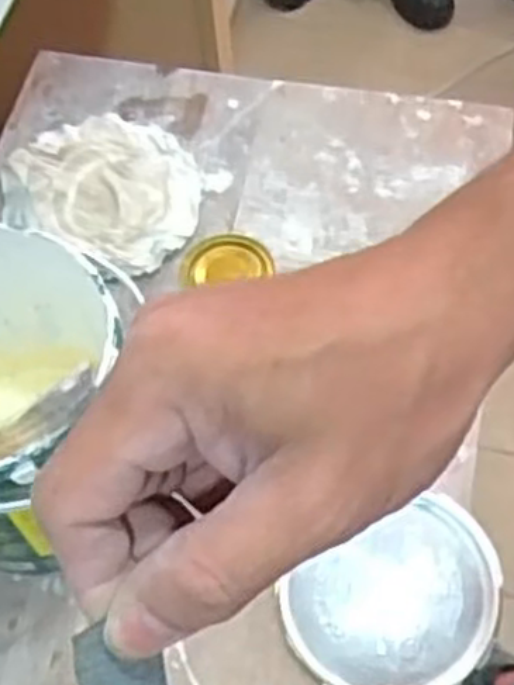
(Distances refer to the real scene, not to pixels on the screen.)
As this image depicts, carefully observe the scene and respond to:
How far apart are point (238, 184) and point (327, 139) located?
96 mm

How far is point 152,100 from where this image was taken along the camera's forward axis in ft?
3.151

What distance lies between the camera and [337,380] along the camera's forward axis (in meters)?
0.243

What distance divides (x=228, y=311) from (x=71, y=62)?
0.801 metres

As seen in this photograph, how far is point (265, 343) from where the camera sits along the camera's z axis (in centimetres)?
24.3

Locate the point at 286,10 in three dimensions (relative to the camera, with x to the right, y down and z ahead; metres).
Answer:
(0.057, -0.635, 1.891)

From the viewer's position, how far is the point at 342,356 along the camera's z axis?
0.798ft

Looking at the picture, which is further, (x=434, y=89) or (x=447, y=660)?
(x=434, y=89)

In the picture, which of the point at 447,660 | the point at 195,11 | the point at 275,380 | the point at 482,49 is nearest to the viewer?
the point at 275,380

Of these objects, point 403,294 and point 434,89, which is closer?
point 403,294

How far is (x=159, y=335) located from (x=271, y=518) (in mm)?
52

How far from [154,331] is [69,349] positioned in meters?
0.555

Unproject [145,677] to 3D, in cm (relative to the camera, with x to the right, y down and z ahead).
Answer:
(-2.9, 8.8, 27.1)

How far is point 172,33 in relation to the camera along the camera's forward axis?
1492 millimetres

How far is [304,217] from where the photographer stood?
0.890m

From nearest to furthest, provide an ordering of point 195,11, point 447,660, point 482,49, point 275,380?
point 275,380
point 447,660
point 195,11
point 482,49

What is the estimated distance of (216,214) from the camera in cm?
90.1

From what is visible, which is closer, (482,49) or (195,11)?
(195,11)

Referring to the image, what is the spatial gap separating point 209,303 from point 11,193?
0.672m

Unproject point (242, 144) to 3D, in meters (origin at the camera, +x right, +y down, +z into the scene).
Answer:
(-0.013, -0.186, 0.933)

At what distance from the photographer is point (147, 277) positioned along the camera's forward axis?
2.814 feet

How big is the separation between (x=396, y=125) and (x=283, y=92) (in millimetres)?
115

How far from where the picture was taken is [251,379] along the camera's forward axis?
9.53 inches
